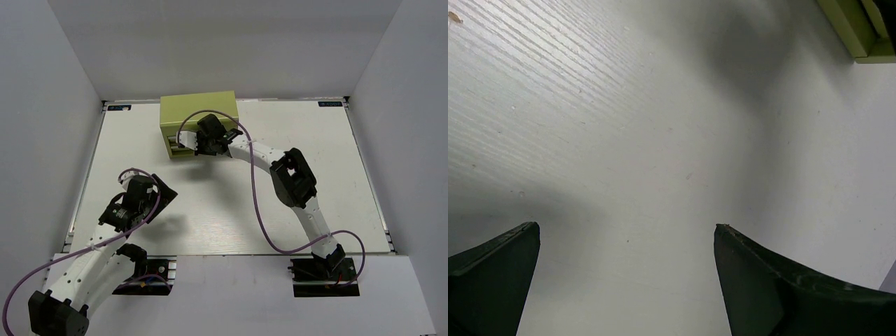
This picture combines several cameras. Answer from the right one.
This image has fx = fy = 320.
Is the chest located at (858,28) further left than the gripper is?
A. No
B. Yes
A
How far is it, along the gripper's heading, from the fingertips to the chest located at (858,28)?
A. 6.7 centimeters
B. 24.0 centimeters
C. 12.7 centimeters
B
